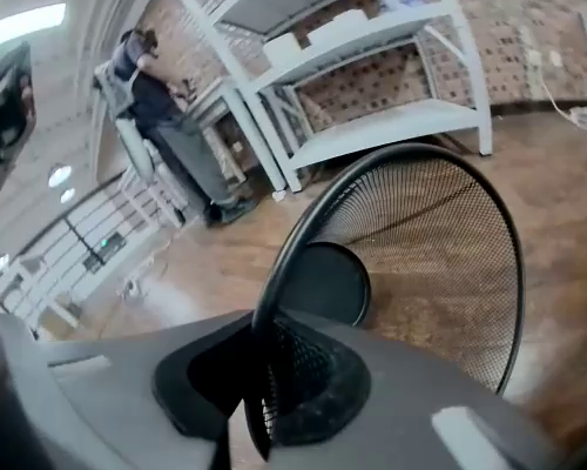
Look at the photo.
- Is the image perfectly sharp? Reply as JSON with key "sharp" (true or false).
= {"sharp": false}
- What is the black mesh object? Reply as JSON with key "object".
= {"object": "wastebasket"}
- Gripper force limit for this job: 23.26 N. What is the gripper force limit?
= 23.26 N
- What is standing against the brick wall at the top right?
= A white shelving unit
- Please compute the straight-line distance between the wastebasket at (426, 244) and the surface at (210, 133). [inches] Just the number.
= 70.7
